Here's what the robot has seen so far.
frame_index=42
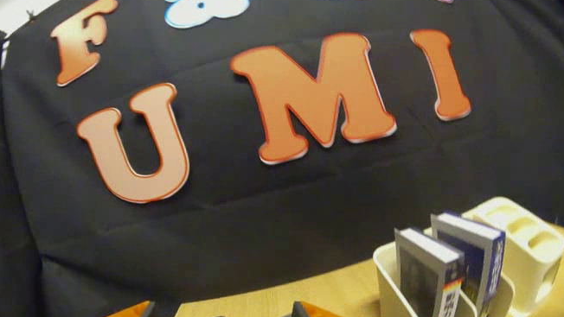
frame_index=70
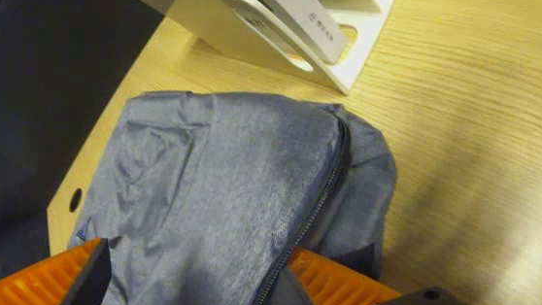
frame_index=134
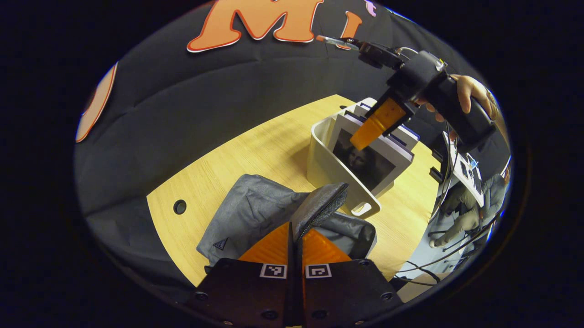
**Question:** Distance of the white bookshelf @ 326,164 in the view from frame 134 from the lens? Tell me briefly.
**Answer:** It's roughly 32.5 centimeters from the lens.

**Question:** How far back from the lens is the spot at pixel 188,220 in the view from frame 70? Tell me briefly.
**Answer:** The spot at pixel 188,220 in the view from frame 70 sits about 26.4 centimeters away.

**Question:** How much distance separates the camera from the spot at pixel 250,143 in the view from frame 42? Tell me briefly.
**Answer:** Roughly 69.4 centimeters.

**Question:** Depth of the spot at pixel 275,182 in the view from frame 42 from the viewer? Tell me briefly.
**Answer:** Looks like 71.1 centimeters.

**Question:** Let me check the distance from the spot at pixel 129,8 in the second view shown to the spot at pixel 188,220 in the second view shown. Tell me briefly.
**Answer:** About 53.4 centimeters apart.

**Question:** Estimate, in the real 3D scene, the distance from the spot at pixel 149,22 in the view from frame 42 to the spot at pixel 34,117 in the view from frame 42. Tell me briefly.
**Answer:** approx 51.2 centimeters

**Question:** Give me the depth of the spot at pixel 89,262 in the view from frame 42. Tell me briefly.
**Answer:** Its depth is about 66.1 centimeters.

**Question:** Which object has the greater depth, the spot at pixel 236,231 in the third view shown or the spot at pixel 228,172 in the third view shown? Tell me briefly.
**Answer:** It's the spot at pixel 228,172 in the third view shown.

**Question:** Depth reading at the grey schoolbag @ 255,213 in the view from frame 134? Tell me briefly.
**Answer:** It's 34.1 centimeters away.

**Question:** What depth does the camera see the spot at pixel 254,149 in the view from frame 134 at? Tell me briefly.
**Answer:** 50.6 centimeters, roughly.

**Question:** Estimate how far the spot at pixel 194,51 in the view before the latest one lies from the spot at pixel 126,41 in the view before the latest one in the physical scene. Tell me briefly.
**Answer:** Close to 22.5 centimeters.

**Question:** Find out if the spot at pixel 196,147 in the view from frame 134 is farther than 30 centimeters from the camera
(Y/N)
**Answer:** Y

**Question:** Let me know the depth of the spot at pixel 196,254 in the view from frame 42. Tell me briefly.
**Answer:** 71.2 centimeters or so.

